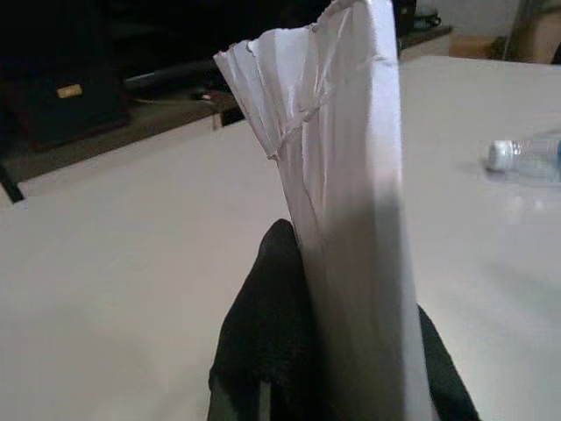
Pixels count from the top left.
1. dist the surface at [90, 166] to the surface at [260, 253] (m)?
0.879 meters
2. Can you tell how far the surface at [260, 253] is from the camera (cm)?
8.0 centimeters
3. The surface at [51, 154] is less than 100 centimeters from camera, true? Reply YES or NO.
YES
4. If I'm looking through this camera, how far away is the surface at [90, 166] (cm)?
83.0 centimeters
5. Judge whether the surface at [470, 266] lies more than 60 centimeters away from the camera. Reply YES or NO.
NO
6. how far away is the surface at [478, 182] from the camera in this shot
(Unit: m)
0.356 meters
